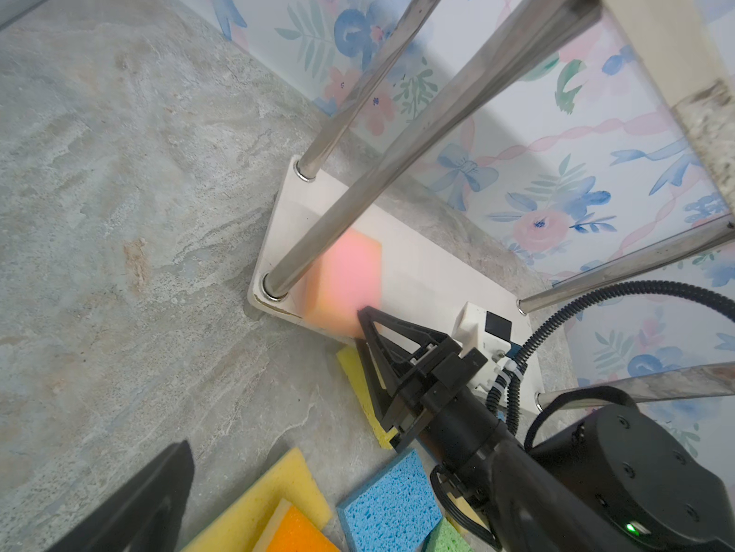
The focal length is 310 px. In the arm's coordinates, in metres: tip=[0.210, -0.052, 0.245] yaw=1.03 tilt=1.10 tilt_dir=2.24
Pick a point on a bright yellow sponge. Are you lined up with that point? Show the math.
Bright yellow sponge: at (232, 533)
Spot straight below the gripper: (187, 463)
Error right in the picture ≈ 0.040 m
Error up in the picture ≈ -0.045 m
Picture right, in the arm's axes = (cos(yaw), sin(yaw)) = (cos(1.03), sin(1.03)) = (0.515, 0.857)
Picture up, in the arm's axes = (-sin(yaw), cos(yaw)) = (-0.857, 0.515)
Move = error right × picture right + error up × picture up = 0.040 × (0.515, 0.857) + (-0.045) × (-0.857, 0.515) = (0.059, 0.011) m
Target = tip + move = (0.210, -0.052) + (0.059, 0.011) = (0.269, -0.041) m
Distance to move = √(0.059² + 0.011²) = 0.060 m
Lined up (within 0.02 m)? 0.060 ≥ 0.02, so no
